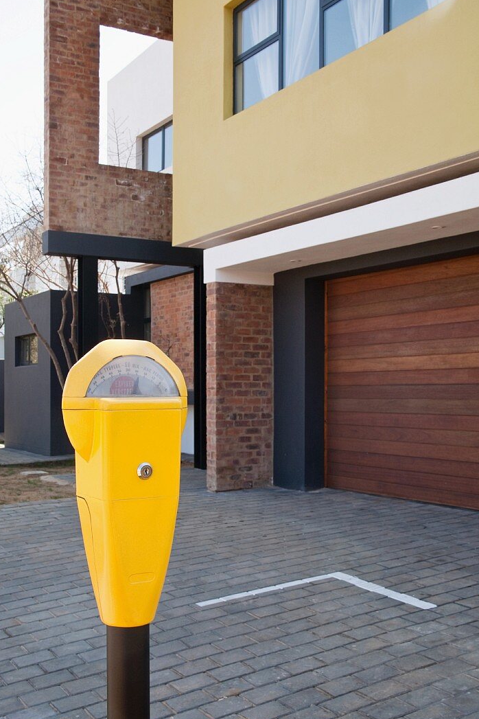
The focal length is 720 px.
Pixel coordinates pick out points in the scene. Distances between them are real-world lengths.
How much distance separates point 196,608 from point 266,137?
17.1ft

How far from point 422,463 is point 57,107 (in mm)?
6495

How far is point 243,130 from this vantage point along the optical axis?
26.8ft

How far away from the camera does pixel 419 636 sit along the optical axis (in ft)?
13.0

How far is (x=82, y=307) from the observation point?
9.85 meters

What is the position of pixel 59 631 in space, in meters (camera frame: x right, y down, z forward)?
(-1.05, 1.59, 4.18)

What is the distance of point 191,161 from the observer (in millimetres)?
9149

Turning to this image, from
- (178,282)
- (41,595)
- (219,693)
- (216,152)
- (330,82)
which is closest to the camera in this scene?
(219,693)

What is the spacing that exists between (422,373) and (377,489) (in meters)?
1.52

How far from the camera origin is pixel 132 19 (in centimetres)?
1016

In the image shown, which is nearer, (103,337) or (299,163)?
(299,163)

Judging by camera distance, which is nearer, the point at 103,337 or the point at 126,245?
the point at 126,245

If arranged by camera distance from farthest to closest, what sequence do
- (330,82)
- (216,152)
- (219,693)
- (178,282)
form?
(178,282) > (216,152) > (330,82) > (219,693)

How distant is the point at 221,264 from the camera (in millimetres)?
8720

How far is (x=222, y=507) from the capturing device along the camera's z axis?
785 centimetres

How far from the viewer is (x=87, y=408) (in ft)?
7.64

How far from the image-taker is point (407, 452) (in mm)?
7883

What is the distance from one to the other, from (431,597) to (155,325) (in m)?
10.6

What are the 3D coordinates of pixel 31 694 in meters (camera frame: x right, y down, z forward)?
(-0.96, 1.56, 3.33)

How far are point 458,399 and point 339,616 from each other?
3.61 meters

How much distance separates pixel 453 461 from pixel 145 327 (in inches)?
361

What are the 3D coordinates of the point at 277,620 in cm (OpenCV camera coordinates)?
(23, 155, 427)

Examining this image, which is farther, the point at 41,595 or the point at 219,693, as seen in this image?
the point at 41,595
